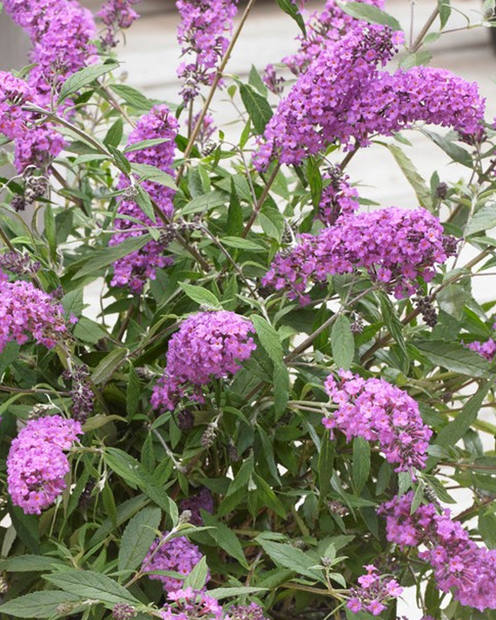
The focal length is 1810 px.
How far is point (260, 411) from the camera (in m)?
1.455
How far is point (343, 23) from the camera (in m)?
1.631
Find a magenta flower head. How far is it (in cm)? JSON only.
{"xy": [379, 418], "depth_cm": 125.5}
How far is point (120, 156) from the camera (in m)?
1.359
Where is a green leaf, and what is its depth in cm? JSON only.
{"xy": [92, 586], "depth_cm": 128.3}
